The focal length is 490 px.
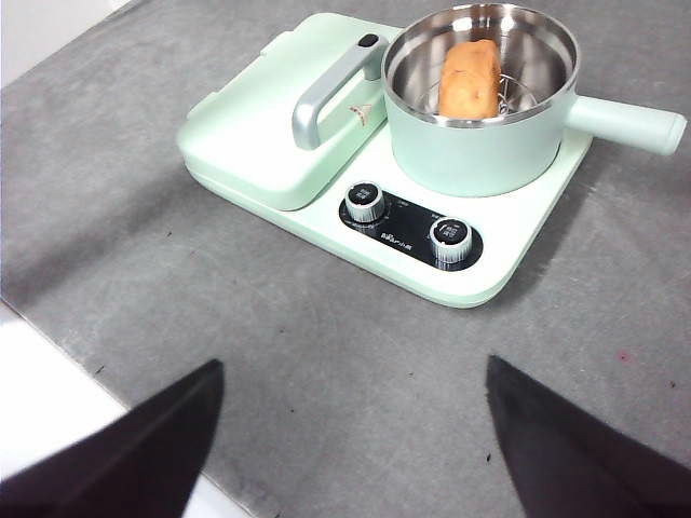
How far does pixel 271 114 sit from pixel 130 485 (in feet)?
1.432

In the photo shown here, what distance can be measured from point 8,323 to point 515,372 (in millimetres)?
546

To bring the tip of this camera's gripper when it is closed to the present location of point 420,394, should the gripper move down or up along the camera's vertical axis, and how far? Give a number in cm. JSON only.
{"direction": "down", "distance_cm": 7.9}

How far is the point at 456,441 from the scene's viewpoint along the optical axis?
36.2cm

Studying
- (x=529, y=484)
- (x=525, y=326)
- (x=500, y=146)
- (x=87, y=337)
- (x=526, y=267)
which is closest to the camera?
(x=529, y=484)

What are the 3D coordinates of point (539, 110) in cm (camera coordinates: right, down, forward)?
(13.4, -10.7, 35.5)

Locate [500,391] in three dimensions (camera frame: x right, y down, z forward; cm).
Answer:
(3.3, 3.0, 11.1)

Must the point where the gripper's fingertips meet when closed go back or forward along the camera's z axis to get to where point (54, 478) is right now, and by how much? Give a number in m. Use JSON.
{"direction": "back", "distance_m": 0.050}

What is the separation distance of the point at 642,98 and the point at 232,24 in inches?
22.97

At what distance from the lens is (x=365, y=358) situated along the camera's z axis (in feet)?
1.346

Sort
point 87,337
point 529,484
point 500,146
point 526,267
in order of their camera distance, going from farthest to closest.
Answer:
point 87,337 → point 526,267 → point 500,146 → point 529,484

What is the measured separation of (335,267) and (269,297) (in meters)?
0.069

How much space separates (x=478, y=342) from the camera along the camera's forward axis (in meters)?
0.403

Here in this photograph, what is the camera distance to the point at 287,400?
0.400 metres

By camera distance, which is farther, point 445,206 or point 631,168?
point 631,168

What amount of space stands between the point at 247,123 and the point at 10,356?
0.321m

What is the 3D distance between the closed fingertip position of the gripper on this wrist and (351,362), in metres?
0.293

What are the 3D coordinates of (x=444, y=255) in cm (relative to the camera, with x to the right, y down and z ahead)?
(7.1, -0.2, 38.2)

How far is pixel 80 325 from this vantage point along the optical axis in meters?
0.476

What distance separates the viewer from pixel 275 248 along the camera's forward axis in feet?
1.620

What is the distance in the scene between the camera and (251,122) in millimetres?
476

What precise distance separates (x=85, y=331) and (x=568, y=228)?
18.40 inches

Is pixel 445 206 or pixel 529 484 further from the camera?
pixel 445 206

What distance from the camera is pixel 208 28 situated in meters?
0.764

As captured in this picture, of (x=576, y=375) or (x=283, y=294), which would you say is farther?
(x=283, y=294)

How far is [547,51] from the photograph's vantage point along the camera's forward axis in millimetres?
400

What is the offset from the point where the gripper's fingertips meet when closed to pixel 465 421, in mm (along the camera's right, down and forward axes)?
(83, 94, 246)
